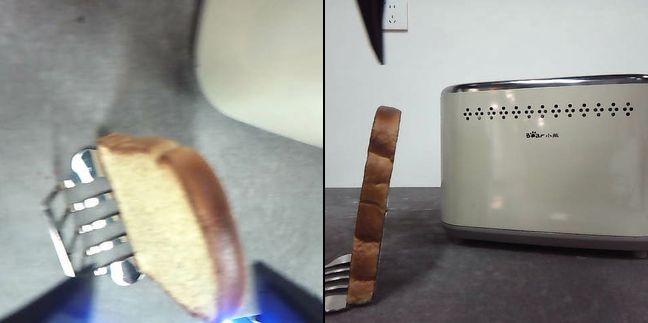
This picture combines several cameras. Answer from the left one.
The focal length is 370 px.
Give me the side offset to the rack located at column 82, row 223, measured from the fingertips. Answer in a sentence.
The TCP must translate sideways to align with the rack located at column 82, row 223, by 7.2cm to the left.
Distance the end effector must still advance to come level with the toaster located at column 276, row 74? Answer in a sentence.
The axial distance from the jaws to the toaster located at column 276, row 74 is 8.9cm.
Would a 20cm advance of the TCP along its approach vector fall short of the rack located at column 82, row 223?
No
Gripper-to-toaster located at column 276, row 74 alignment offset, please. Answer in a sentence.
Before approaching the toaster located at column 276, row 74, the arm must first move 5.2cm to the right and 6.4cm up.
